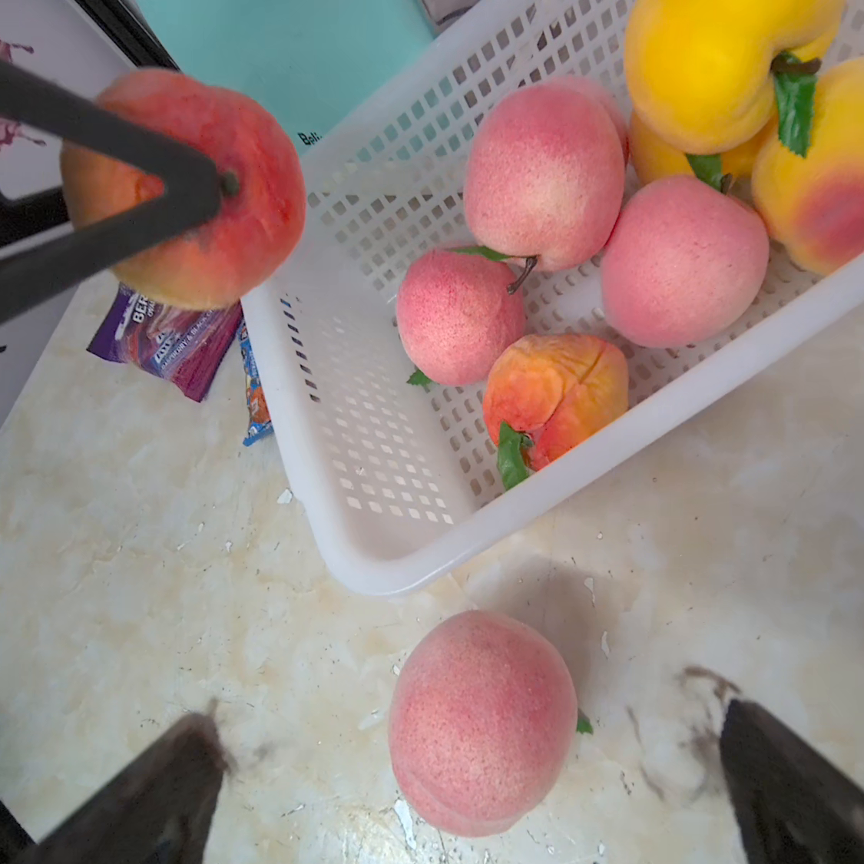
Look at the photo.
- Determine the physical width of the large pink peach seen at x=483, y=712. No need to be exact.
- About 7 centimeters across.
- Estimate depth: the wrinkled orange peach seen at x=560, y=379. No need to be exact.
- I'd estimate 24 centimeters.
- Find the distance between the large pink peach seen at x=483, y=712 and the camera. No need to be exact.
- Looks like 20 centimeters.
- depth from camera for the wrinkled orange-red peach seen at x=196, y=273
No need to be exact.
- 17 centimeters.
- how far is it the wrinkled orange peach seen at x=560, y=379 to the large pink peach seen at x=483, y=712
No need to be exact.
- I'd say 14 centimeters.
